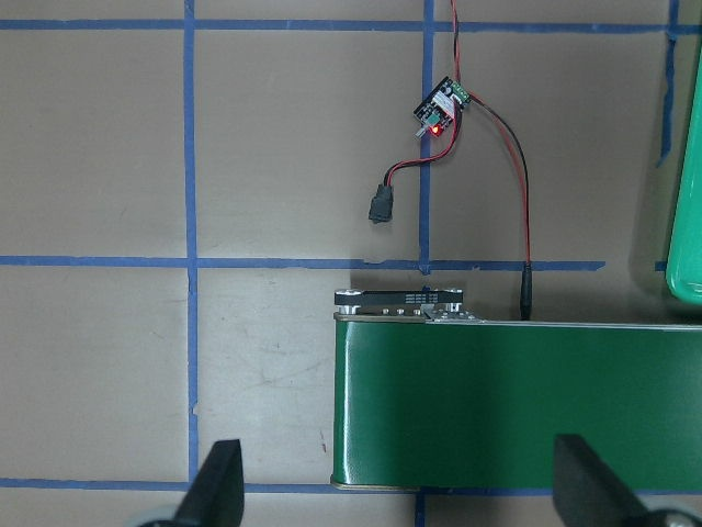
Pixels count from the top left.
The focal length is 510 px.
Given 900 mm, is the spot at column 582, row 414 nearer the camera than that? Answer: yes
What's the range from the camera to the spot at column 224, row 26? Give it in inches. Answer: I'd estimate 20.1 in.
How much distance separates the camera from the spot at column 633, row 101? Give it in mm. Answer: The camera is 512 mm from the spot at column 633, row 101.
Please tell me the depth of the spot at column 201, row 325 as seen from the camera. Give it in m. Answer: The camera is 0.530 m from the spot at column 201, row 325.
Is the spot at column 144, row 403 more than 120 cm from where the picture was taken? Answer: no
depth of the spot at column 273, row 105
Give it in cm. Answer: Around 51.5 cm.
